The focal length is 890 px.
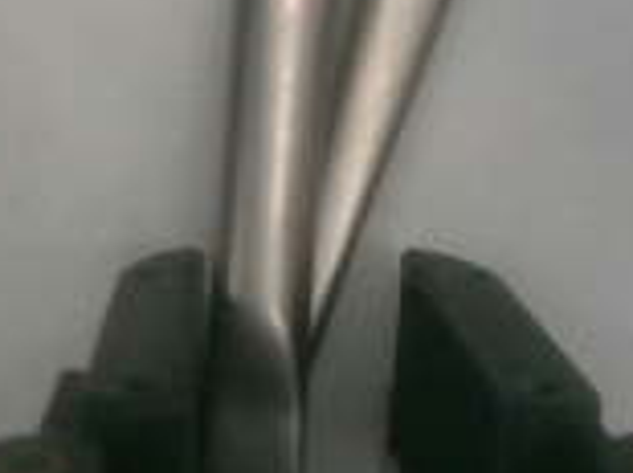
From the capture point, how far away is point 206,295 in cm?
8.8

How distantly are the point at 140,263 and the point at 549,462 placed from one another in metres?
0.05

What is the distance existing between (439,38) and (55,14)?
1.90 inches

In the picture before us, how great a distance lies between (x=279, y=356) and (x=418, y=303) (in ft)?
0.05

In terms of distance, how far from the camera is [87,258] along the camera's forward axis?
0.358 feet

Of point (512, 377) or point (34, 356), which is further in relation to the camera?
point (34, 356)

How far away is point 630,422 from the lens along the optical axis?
115mm

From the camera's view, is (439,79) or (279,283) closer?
(279,283)

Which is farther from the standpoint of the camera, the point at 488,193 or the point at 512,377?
the point at 488,193

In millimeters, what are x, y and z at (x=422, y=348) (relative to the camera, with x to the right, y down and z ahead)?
(10, 11, 86)

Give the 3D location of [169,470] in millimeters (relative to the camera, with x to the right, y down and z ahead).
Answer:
(-11, 18, 67)

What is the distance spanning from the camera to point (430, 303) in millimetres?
84

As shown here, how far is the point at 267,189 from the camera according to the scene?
0.338 ft

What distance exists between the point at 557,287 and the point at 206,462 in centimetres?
5.3

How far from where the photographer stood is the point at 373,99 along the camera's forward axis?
0.11 metres

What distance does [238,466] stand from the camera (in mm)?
85

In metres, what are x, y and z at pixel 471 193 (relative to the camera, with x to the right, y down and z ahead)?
(0.019, -0.005, 0.114)

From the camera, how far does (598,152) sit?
116 millimetres

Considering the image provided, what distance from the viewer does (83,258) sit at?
109 mm
